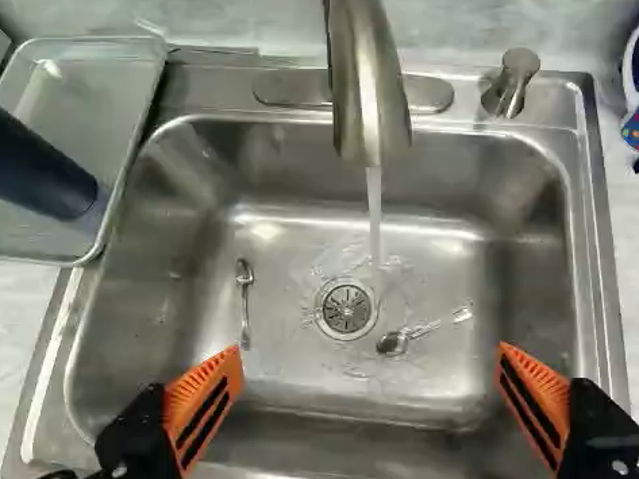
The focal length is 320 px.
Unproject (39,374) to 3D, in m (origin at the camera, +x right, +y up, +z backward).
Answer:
(-0.301, -0.148, -0.376)

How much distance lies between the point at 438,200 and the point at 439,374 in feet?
0.88

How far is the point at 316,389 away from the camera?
393 millimetres

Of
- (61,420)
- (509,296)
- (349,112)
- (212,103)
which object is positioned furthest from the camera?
(212,103)

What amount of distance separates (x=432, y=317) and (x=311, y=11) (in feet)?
1.41

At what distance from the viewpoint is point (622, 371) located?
0.886 ft

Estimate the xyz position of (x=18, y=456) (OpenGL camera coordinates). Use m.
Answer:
(-0.312, -0.226, -0.347)

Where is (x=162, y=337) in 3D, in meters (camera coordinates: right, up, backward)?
(-0.209, -0.135, -0.457)

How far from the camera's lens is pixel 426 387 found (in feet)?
1.21

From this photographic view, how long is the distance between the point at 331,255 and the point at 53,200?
0.33 meters

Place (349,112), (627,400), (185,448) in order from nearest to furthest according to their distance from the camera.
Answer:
(185,448) → (349,112) → (627,400)

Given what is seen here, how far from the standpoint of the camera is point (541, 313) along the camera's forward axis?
1.188 ft

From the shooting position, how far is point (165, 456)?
0.12 m

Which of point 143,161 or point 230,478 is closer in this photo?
point 230,478

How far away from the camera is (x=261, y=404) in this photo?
407mm

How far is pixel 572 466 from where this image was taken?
94mm

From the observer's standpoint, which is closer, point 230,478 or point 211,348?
point 230,478

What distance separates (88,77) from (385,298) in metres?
0.52

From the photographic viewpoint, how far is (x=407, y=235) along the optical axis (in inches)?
19.92

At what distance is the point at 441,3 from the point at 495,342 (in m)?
0.43

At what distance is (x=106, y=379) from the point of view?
0.39 metres

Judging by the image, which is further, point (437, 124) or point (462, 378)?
point (437, 124)
